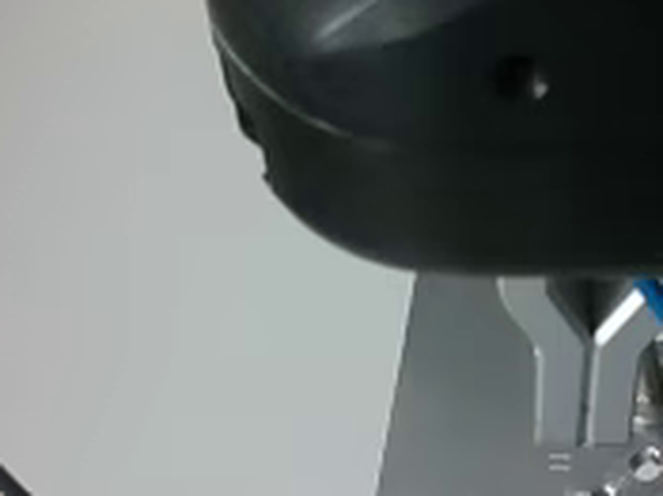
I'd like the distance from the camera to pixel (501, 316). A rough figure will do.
About 32 cm.
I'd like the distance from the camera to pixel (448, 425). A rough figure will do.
About 31 cm.
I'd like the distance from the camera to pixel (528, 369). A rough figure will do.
About 31 cm.
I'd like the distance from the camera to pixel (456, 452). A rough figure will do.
About 31 cm.
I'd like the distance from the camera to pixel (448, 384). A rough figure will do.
About 32 cm.
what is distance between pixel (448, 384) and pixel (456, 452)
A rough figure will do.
About 2 cm.
